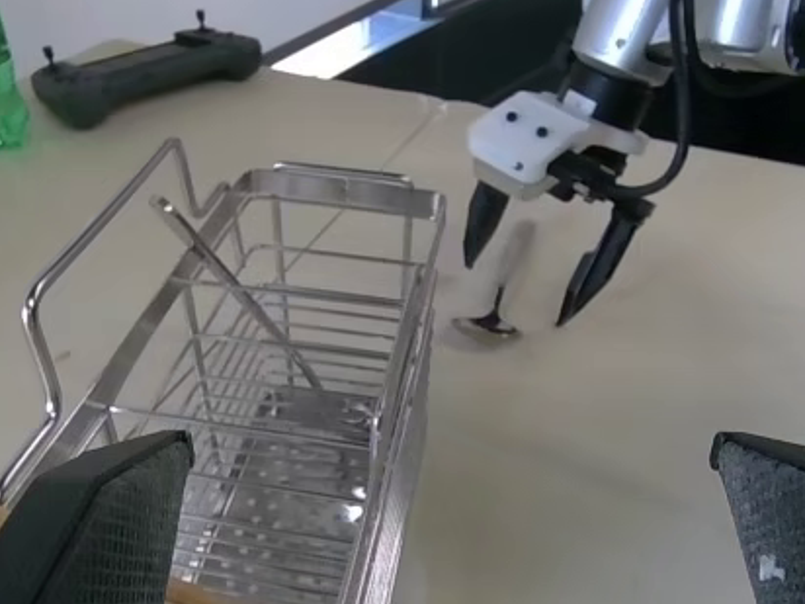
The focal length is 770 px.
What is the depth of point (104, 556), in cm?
7.4
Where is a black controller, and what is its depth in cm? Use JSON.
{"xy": [81, 94], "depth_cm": 65.6}
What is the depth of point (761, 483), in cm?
9.1
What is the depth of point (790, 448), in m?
0.089
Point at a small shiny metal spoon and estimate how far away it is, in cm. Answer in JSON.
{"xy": [489, 329], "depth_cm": 44.6}
